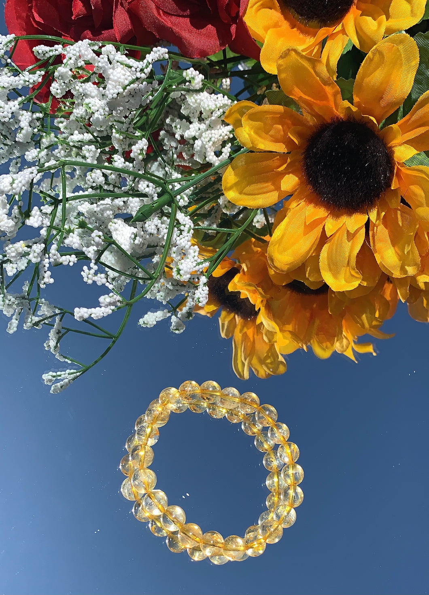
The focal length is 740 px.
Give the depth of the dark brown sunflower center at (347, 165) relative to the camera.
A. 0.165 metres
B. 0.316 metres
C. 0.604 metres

B

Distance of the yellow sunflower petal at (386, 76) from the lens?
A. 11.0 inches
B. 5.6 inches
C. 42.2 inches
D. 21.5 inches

A

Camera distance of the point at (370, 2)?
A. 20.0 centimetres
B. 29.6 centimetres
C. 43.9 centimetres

B

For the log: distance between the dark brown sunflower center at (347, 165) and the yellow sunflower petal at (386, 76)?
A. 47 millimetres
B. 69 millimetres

A

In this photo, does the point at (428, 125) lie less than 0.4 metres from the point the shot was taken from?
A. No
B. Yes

B

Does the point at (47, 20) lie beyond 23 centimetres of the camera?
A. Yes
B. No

A

